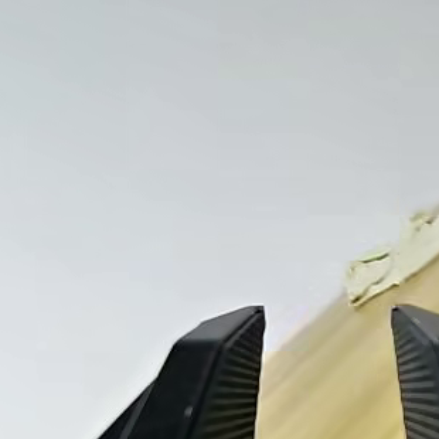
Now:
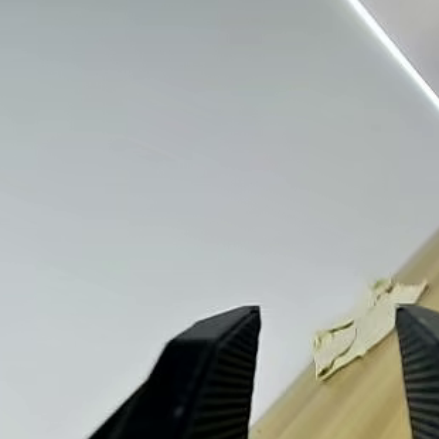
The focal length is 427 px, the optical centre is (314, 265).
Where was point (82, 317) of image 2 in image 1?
[118, 228]
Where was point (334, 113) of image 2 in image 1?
[384, 25]
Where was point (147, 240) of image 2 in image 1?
[183, 153]
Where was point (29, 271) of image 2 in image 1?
[65, 176]
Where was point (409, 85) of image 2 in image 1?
out of view
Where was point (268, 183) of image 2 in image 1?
[308, 100]
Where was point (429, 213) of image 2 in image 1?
out of view
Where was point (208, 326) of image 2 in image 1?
on the gripper
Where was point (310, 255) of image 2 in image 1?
[349, 181]
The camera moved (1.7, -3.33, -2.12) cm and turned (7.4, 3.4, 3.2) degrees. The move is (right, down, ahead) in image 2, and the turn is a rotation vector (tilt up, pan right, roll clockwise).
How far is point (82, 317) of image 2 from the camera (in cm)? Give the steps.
In image 1: (118, 228)
Lens distortion: small
Without the rotation = (118, 228) rotated by (-7.4, -3.4, -3.2) degrees = (86, 295)
Disparity in y = 295 − 317 = -22 px
Pixels from centre = 295 − 265 = 30 px
Depth = (focal length × move down − pixels from centre × move ahead) ÷ disparity = (427 × (-3.33) − 30 × (-2.12)) ÷ (-22) = (-1421.91 − (-63.6)) ÷ (-22) = -1358.31 ÷ (-22) = 61.7 cm
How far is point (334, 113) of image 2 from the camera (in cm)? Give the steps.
In image 1: (384, 25)
Lens distortion: small
Without the rotation = (384, 25) rotated by (-7.4, -3.4, -3.2) degrees = (344, 92)
Disparity in y = 92 − 113 = -21 px
Pixels from centre = 92 − 265 = -173 px
Depth = (focal length × move down − pixels from centre × move ahead) ÷ disparity = (427 × (-3.33) − (-173) × (-2.12)) ÷ (-21) = (-1421.91 − 366.76) ÷ (-21) = -1788.67 ÷ (-21) = 85.2 cm
